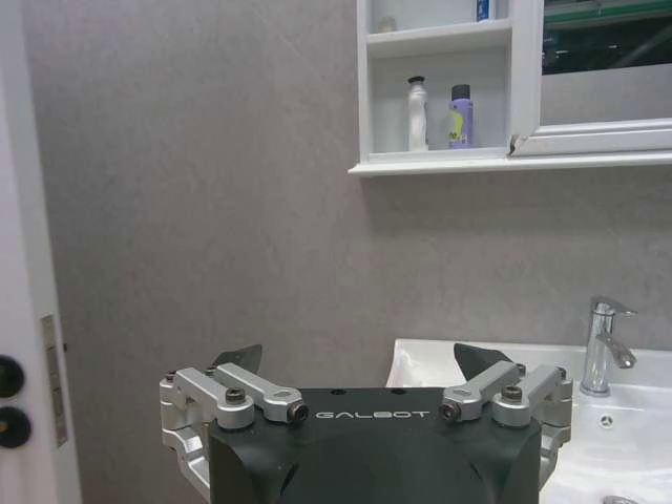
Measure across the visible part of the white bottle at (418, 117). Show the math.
True size ≈ 14.5 cm
Edge pixels: (418, 76), (418, 150)
Size in the image = 150 − 76 = 74 px
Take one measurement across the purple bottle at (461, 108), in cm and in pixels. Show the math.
True size ≈ 11.9 cm
Edge pixels: (461, 84), (461, 148)
Size in the image = 148 − 84 = 64 px
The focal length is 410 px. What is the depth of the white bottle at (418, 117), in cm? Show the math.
Distance = focal length × true size / size in the image = 410 × 14.5 / 74 = 80.3 cm
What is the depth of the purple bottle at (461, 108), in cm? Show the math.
Distance = focal length × true size / size in the image = 410 × 11.9 / 64 = 76.2 cm
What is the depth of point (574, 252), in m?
0.817
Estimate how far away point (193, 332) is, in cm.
106.1
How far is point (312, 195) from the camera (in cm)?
93.5
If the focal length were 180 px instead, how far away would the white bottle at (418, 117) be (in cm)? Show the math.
Distance = focal length × true size / size in the image = 180 × 14.5 / 74 = 35.3 cm
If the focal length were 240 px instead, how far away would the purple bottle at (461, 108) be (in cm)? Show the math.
Distance = focal length × true size / size in the image = 240 × 11.9 / 64 = 44.6 cm
